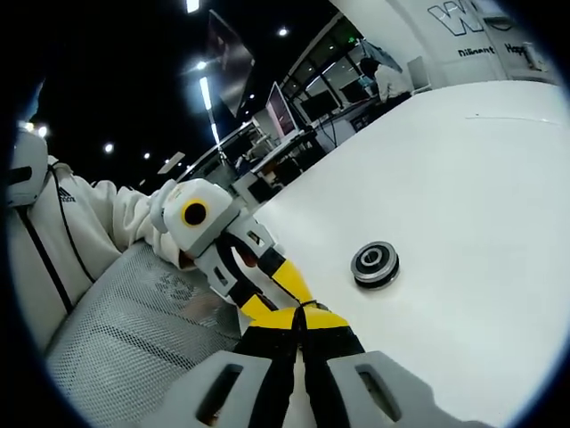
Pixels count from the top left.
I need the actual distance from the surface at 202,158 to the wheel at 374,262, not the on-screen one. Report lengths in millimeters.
approximately 4746 mm
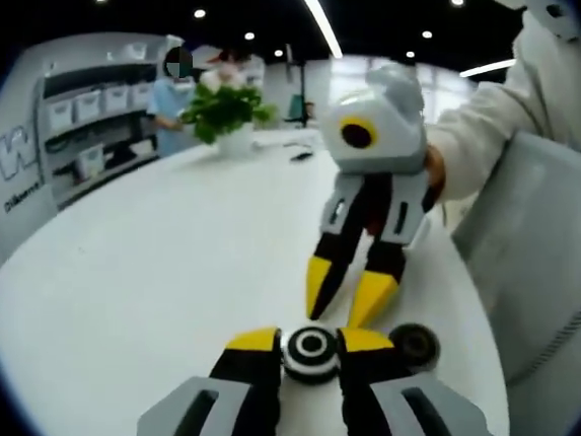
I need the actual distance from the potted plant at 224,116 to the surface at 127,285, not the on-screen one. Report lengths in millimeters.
approximately 643 mm
